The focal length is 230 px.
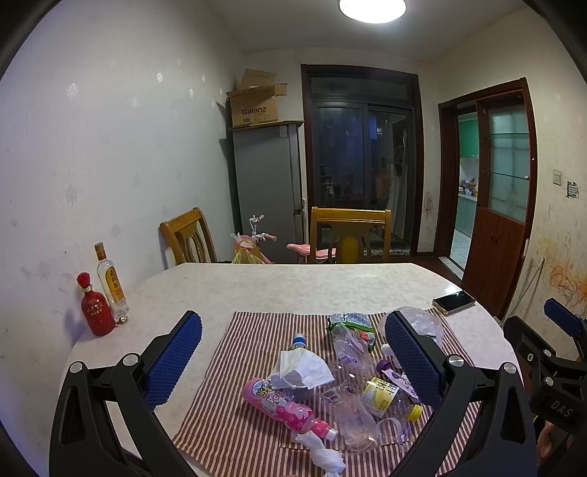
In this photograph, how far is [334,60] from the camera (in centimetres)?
197.8

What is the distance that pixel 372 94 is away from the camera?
2227mm

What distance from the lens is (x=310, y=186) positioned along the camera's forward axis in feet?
8.540

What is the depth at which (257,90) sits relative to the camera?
153.4cm

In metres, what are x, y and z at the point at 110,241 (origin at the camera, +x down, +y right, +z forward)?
(-0.025, -0.692, 0.657)

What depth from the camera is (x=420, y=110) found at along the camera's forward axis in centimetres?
209.8

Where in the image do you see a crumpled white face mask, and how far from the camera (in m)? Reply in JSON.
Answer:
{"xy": [303, 370], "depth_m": 0.335}

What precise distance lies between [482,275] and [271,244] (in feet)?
6.967

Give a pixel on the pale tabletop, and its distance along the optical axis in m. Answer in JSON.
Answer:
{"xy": [279, 286], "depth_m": 0.772}

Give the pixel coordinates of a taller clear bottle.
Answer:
[110,284]

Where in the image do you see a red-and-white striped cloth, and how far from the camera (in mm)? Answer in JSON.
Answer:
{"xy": [234, 415], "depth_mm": 319}

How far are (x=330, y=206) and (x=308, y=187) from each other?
1.369 feet

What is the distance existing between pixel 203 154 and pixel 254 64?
1695 mm

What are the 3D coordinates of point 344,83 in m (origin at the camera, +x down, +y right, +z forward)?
(-2.049, 0.642, 2.210)

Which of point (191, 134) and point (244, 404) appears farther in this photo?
point (191, 134)

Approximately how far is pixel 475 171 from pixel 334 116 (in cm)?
303.9

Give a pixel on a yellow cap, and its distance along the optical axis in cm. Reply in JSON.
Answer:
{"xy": [414, 412], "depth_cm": 25.7}

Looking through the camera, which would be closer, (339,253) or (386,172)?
(339,253)

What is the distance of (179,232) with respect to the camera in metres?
1.094

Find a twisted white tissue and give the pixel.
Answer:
[325,453]

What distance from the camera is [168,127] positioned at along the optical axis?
38.07 inches

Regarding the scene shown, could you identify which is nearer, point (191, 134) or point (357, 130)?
point (191, 134)

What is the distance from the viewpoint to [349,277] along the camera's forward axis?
0.808 metres
